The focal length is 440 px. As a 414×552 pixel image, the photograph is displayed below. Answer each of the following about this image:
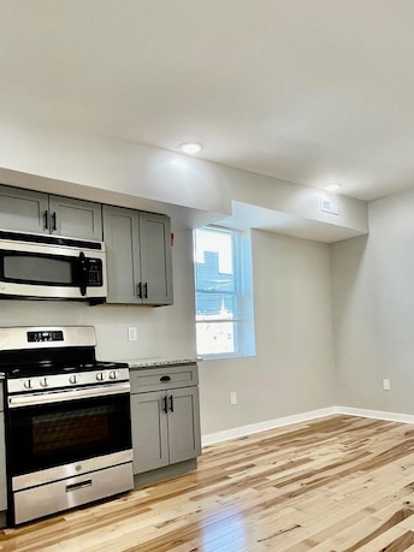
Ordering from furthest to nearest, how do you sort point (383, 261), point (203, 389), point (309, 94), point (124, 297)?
point (383, 261)
point (203, 389)
point (124, 297)
point (309, 94)

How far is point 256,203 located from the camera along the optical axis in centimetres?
431

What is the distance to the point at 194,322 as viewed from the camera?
14.4 ft

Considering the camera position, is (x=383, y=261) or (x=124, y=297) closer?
(x=124, y=297)

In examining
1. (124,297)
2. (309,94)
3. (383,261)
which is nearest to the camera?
(309,94)

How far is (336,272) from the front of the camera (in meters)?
5.84

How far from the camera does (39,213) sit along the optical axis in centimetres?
332

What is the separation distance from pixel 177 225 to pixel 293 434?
98.7 inches

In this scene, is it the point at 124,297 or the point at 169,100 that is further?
the point at 124,297

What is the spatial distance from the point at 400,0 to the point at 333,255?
12.8ft

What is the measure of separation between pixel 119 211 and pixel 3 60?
1.32 m

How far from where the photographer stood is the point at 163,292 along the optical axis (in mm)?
3875

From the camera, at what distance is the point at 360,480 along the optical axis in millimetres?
2947

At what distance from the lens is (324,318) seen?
18.8 feet

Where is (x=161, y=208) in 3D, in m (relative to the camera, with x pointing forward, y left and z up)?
(3.82, 0.36, 0.53)

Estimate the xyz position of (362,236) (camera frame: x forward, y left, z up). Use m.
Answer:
(5.53, -1.99, 0.46)

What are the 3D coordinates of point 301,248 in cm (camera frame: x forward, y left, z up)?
(564, -123, 31)

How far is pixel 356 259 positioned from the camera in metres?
5.58

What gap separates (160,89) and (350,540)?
9.35 ft

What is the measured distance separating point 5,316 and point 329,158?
9.89 feet

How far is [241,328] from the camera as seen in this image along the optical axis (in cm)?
494

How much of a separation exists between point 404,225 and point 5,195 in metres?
4.09

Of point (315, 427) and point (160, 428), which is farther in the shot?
point (315, 427)
